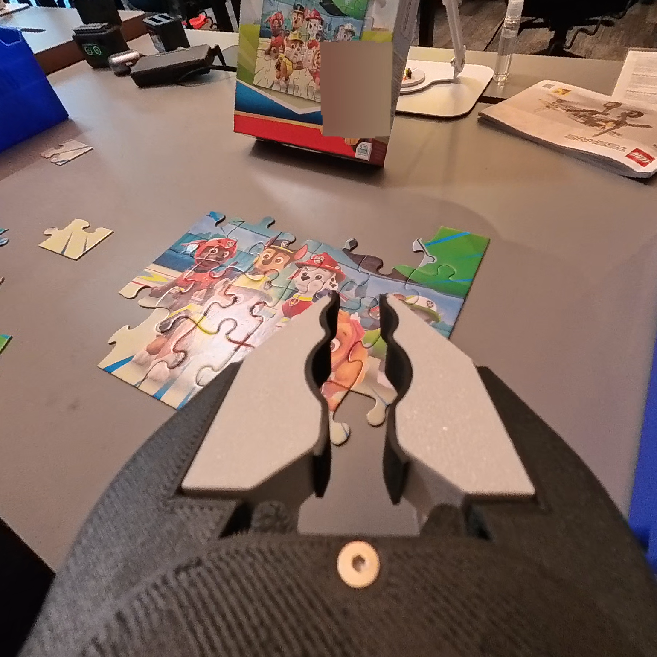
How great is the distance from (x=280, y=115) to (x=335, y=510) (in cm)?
37.9

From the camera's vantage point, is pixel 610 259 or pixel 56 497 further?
pixel 610 259

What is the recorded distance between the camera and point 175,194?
391 mm

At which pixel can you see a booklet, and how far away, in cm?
[594,130], 33.5 cm

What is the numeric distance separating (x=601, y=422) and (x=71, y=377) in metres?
0.346

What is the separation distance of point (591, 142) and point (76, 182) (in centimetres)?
57.2

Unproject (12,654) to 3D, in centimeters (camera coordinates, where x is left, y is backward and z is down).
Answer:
(14.0, -17.1, 14.7)

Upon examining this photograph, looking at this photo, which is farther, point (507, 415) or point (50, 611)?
point (507, 415)

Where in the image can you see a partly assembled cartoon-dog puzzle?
(234, 294)

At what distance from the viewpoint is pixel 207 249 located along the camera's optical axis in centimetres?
32.6

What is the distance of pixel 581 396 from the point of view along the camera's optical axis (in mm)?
191

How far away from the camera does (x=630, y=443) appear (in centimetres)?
17.2

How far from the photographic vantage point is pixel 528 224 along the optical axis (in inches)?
11.11

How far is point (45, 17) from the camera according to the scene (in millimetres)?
911

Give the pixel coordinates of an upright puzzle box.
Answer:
[318, 37]

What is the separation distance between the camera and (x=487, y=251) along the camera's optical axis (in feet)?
0.890

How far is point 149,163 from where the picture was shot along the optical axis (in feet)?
1.447

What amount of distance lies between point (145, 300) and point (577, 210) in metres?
0.377

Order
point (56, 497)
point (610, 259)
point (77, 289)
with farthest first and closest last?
point (77, 289) > point (610, 259) > point (56, 497)

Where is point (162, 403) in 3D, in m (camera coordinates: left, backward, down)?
(0.107, -0.238, 0.049)
